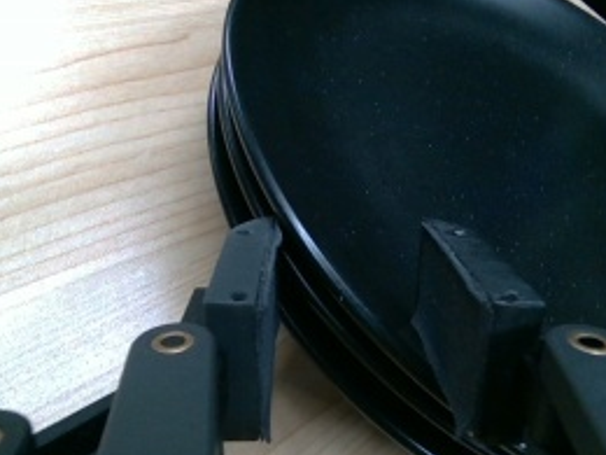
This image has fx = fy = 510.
(1) How far away from the viewer does the spot at pixel x=336, y=397 sit in meters? Leave out the unit.
Solution: 0.136
(2) What's the distance to the spot at pixel x=152, y=1 from the camera position in meters? Leave out the unit.
Solution: 0.200
(3) Check whether the spot at pixel x=555, y=5 lies at a greater depth than the spot at pixel x=481, y=339. Write 1 for yes and 0 for no.
Solution: 1
(4) Is the spot at pixel x=525, y=395 at a shallower depth than the spot at pixel x=19, y=341? Write 1 for yes and 0 for no.
Solution: 1
(5) How far back from the lens is the spot at pixel x=455, y=372 in meters? Leave out the unit.
Solution: 0.080
